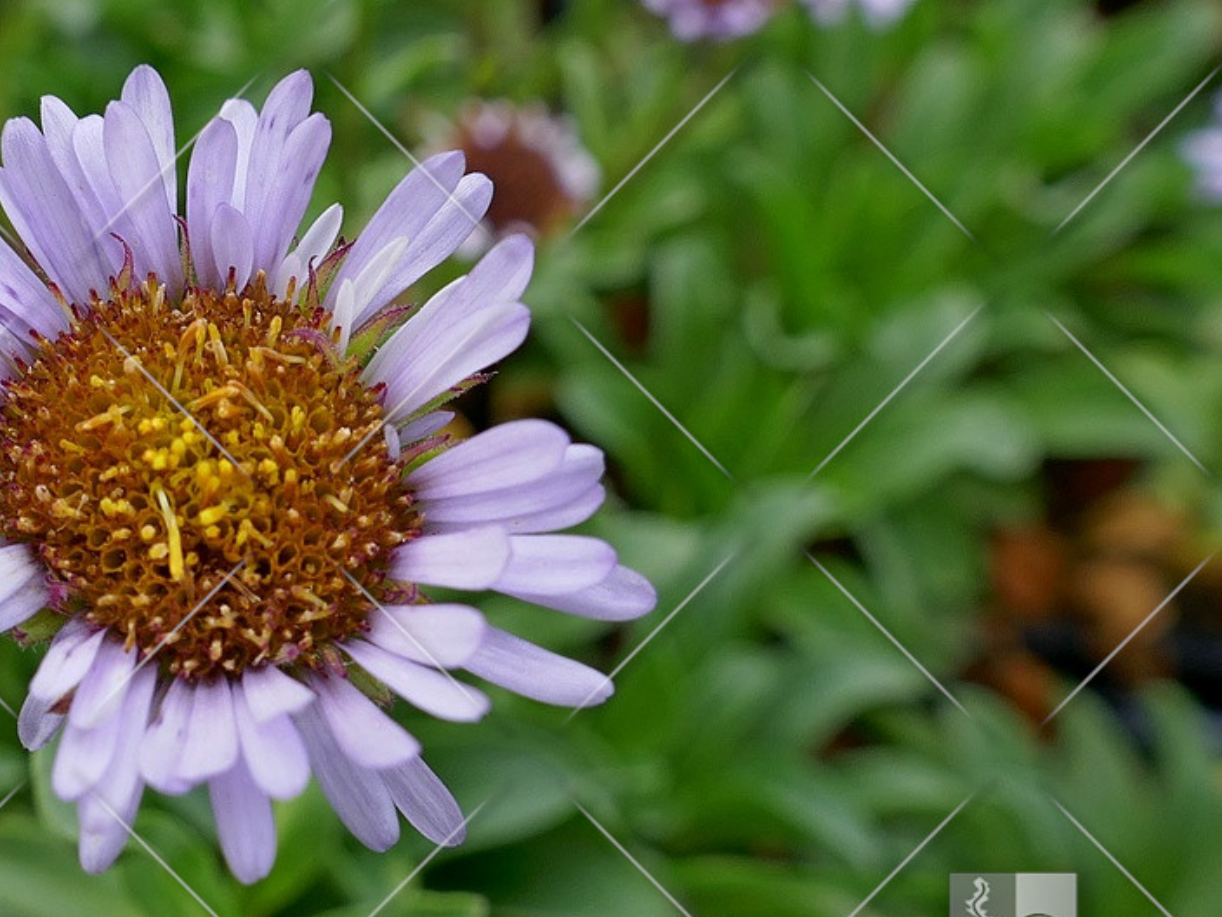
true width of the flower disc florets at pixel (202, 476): 2.0 cm
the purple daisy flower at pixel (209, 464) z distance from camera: 9.0 cm
